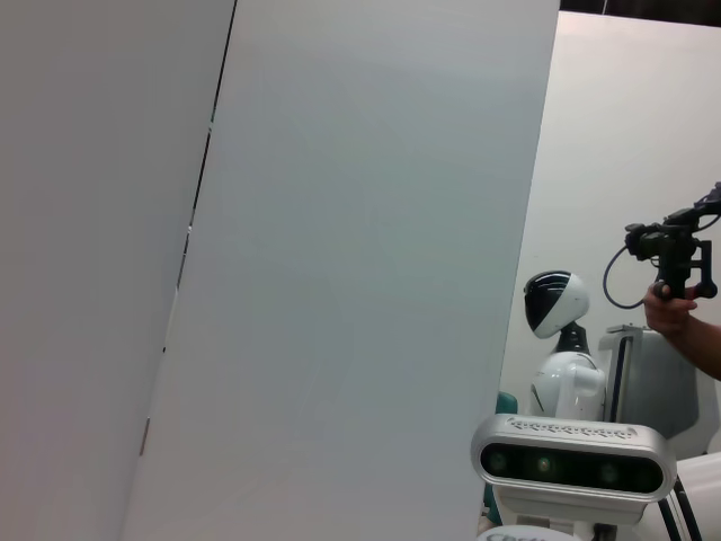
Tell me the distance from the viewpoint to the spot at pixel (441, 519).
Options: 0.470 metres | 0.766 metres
0.766 metres
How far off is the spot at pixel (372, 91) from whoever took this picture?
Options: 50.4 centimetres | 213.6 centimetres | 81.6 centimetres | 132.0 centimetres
81.6 centimetres
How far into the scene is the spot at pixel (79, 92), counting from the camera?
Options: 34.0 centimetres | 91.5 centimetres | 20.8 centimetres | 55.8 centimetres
55.8 centimetres
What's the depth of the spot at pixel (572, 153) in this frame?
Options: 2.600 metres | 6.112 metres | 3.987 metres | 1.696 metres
2.600 metres
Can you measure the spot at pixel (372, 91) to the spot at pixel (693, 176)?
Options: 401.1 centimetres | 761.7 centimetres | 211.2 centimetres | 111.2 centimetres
211.2 centimetres
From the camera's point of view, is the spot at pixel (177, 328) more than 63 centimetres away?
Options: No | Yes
Yes
